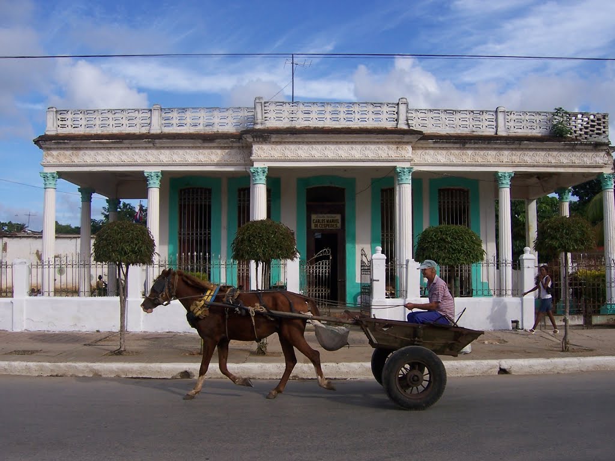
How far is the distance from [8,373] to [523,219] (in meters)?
23.5

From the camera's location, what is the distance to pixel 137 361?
31.5 ft

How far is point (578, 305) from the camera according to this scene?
15148 millimetres

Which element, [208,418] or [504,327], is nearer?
[208,418]

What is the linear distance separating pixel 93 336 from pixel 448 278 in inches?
399

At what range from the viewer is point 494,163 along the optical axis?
16172 millimetres

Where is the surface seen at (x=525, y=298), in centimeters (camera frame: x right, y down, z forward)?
(537, 167, 1370)

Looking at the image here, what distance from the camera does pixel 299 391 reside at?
7691mm

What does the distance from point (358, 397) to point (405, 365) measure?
33.5 inches

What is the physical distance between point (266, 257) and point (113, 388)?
371 cm

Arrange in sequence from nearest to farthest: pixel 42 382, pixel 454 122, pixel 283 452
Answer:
pixel 283 452 → pixel 42 382 → pixel 454 122

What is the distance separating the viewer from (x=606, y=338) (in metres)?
12.4

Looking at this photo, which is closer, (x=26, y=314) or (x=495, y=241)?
(x=26, y=314)

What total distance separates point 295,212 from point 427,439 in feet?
43.9

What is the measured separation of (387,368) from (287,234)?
4961 mm

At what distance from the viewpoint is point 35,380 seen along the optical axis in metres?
8.58

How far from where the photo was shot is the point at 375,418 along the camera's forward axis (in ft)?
19.5

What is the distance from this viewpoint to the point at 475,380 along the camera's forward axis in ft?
28.0

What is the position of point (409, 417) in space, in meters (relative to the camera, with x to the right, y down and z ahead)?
(1.10, 2.00, 5.95)

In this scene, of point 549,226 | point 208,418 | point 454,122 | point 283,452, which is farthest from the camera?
point 454,122

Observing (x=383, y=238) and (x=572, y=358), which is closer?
(x=572, y=358)

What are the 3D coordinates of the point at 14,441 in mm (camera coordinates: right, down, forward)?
(-2733, 1971, 5184)

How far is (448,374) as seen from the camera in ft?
29.5
